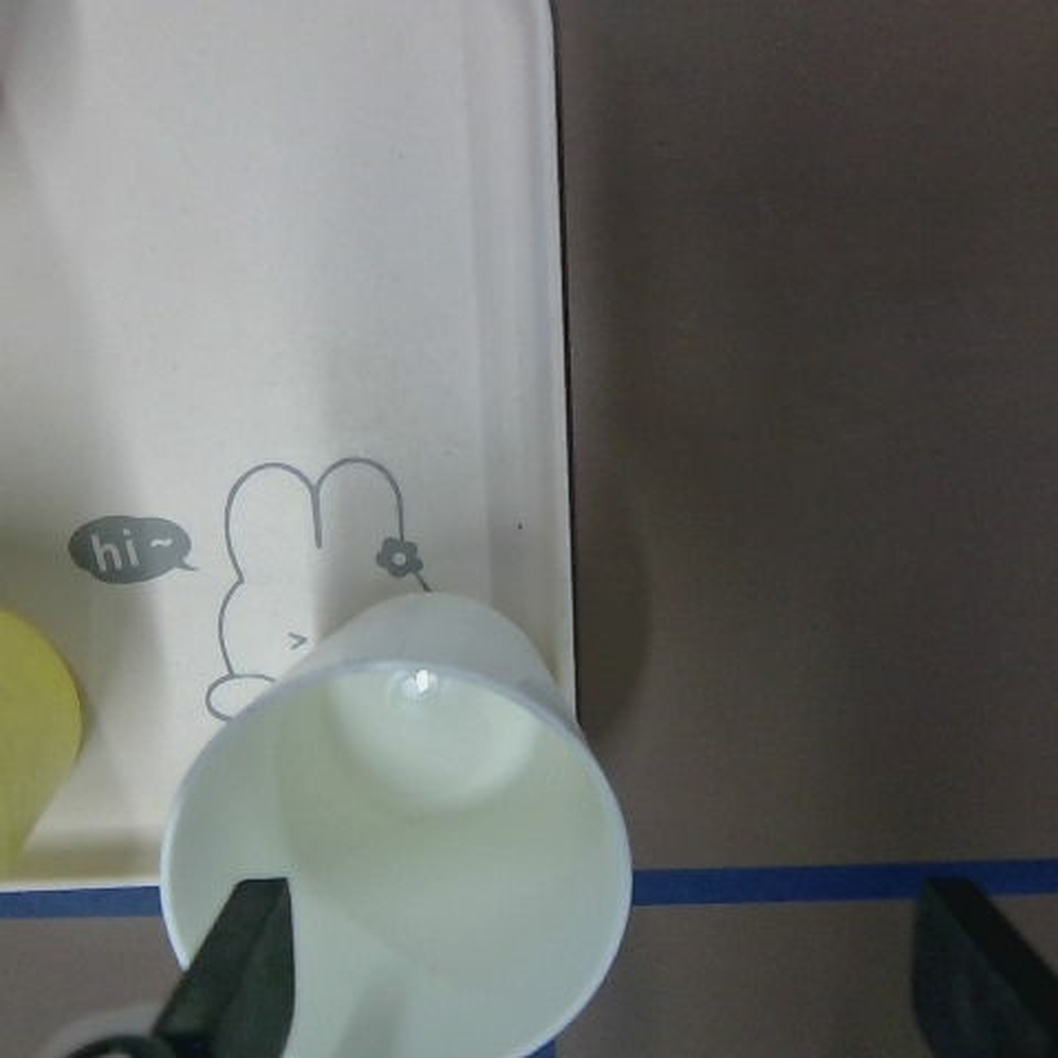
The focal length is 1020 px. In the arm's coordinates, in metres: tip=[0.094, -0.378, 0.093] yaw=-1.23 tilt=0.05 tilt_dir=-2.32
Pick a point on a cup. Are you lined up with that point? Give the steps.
Cup: at (419, 781)
Spot straight below the gripper: (609, 874)
Error right in the image: about -0.040 m
Error up in the image: about -0.018 m (measured in the arm's xy plane; from this camera angle, the point appears above the landing spot)
Image right, in the arm's axes = (cos(yaw), sin(yaw)) = (cos(-1.23), sin(-1.23)) = (0.334, -0.942)
Image up, in the arm's axes = (-sin(yaw), cos(yaw)) = (0.942, 0.334)
Move = error right * image right + error up * image up = -0.040 * (0.334, -0.942) + (-0.018) * (0.942, 0.334) = (-0.030, 0.032) m
Target = tip + move = (0.094, -0.378) + (-0.030, 0.032) = (0.064, -0.346) m
Length of the move = sqrt((-0.030)^2 + 0.032^2) = 0.044 m
Lined up (within 0.02 m)? 0.044 >= 0.02, so no
